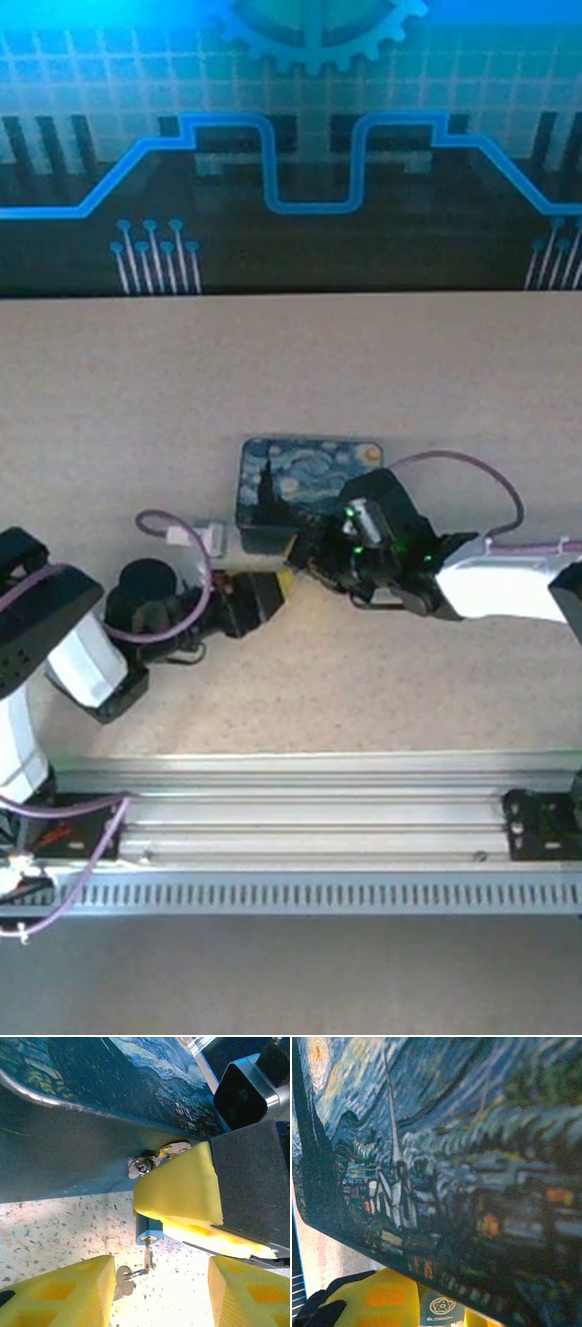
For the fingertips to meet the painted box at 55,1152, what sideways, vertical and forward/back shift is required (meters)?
0.038 m left, 0.044 m up and 0.011 m forward in the hand's frame.
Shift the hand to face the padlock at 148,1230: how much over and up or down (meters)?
The offset is 0.006 m left and 0.002 m up.
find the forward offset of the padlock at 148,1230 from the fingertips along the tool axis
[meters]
The padlock at 148,1230 is 0.021 m ahead.
